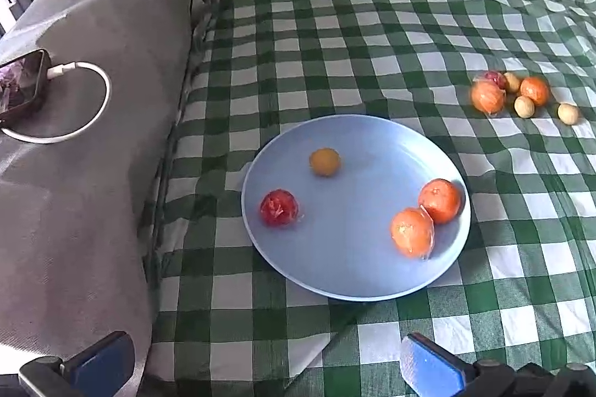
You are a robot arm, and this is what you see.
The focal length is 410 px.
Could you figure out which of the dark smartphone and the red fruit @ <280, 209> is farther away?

the red fruit

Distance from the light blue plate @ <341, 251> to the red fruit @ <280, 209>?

around 6.0 centimeters

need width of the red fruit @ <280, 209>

around 3.2 centimeters

